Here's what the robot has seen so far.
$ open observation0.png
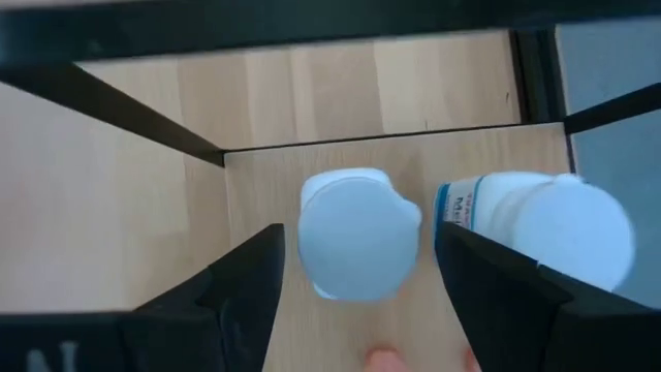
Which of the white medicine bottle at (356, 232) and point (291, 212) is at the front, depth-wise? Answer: The white medicine bottle at (356, 232), I think.
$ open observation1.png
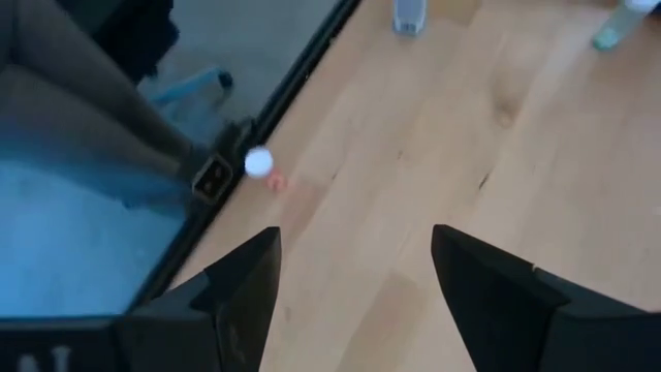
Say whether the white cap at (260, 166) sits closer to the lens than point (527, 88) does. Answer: Yep.
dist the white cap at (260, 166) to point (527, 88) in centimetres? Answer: Estimated: 30.2 centimeters.
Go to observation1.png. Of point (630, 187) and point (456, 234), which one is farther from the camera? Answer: Point (630, 187) is the farther one.
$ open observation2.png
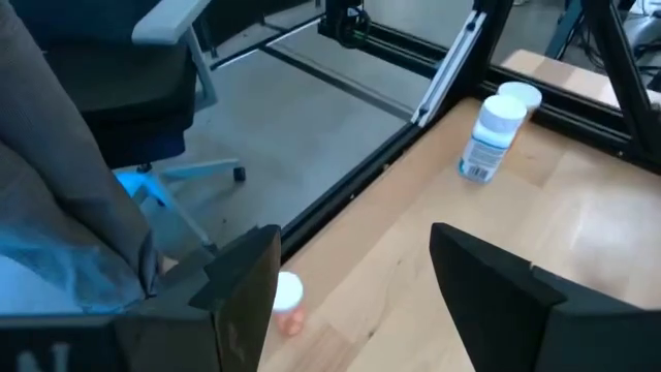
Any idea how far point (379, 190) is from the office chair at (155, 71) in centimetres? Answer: It's about 76.8 centimeters.
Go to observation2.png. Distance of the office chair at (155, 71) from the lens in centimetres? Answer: I'd say 86.0 centimeters.
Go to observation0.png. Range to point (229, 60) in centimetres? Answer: 24.0 centimeters from the camera.
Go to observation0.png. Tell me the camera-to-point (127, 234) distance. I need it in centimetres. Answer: Estimated at 23.1 centimeters.
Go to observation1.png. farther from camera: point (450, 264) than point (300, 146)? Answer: Nope.
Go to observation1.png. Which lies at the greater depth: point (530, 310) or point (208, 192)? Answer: Point (208, 192) is deeper.
